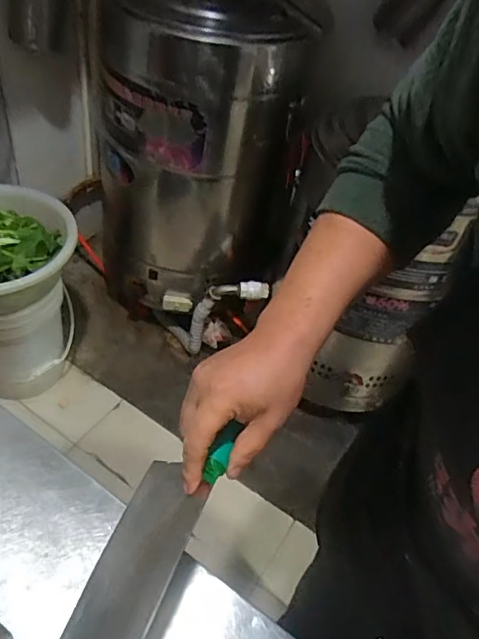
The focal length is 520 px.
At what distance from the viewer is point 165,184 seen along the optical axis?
1473 millimetres

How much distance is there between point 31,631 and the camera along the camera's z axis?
42.8 cm

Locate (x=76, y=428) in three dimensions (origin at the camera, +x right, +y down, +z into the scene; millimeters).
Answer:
(-459, 305, 1404)

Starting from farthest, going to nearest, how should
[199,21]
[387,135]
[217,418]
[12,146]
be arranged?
[12,146] > [199,21] > [387,135] > [217,418]

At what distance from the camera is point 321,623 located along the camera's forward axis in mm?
962

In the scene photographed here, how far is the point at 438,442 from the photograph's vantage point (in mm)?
338

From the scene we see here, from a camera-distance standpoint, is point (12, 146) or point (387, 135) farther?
point (12, 146)

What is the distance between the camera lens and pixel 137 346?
5.227 feet

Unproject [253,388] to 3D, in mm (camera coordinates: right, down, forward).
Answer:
(10, 54, 399)

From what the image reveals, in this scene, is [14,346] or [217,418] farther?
[14,346]

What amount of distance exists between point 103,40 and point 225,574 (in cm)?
126.0

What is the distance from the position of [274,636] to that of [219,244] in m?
1.205

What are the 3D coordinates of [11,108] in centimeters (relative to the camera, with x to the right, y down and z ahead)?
(-65.4, -59.9, 147.2)

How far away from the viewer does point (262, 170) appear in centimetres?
139.2

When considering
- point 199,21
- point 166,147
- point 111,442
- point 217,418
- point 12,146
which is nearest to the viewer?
point 217,418

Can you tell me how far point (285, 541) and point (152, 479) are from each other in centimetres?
98.2

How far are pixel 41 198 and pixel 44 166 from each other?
1.476 feet

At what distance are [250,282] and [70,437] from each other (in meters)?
0.665

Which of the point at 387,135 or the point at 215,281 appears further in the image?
the point at 215,281

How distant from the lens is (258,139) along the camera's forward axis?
1318 mm

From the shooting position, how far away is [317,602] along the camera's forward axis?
0.978 m

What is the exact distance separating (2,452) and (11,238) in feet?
2.765

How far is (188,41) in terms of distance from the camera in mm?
1114
